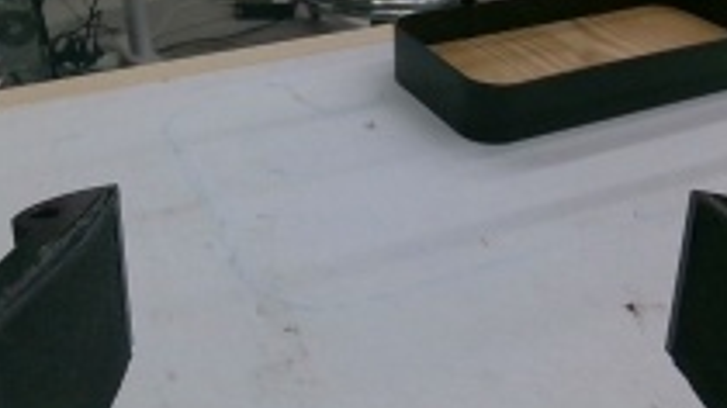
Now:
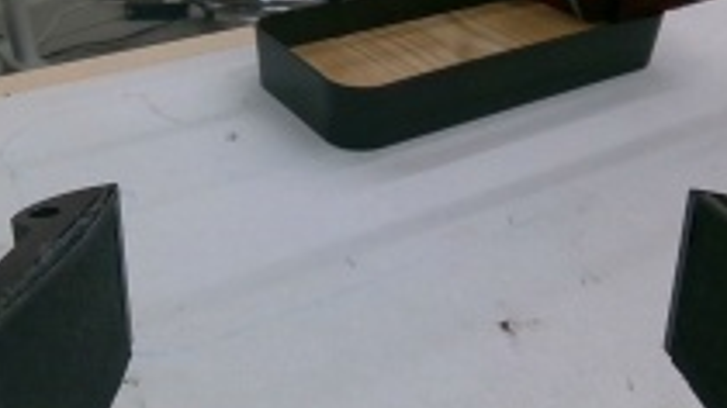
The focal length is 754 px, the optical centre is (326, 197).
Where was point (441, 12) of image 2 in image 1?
[566, 18]
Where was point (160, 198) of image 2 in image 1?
[308, 177]
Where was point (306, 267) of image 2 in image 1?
[444, 244]
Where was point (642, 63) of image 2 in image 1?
out of view
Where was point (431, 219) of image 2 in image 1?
[559, 209]
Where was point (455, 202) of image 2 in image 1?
[582, 195]
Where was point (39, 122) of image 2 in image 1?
[195, 105]
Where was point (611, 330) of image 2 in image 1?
out of view
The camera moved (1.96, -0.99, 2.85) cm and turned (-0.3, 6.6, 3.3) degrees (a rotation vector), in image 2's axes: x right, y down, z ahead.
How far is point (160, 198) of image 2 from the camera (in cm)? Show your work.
In image 1: (308, 177)
Lens distortion: small
Corrected for the turn = (308, 177) rotated by (0.3, -6.6, -3.3) degrees = (219, 176)
Parallax in x = 219 - 160 = 59 px
Pixels from centre = 219 - 326 = -107 px
Depth = (focal length * move right - pixels from centre * move ahead) / parallax = (754 * 1.96 - (-107) * 2.85) / 59 = (1477.84 - (-304.95)) / 59 = 1782.79 / 59 = 30.2 cm
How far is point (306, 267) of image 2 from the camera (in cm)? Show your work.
In image 1: (444, 244)
Lens distortion: small
Corrected for the turn = (444, 244) rotated by (0.3, -6.6, -3.3) degrees = (359, 235)
Parallax in x = 359 - 306 = 53 px
Pixels from centre = 359 - 326 = 33 px
Depth = (focal length * move right - pixels from centre * move ahead) / parallax = (754 * 1.96 - 33 * 2.85) / 53 = (1477.84 - 94.05) / 53 = 1383.79 / 53 = 26.1 cm
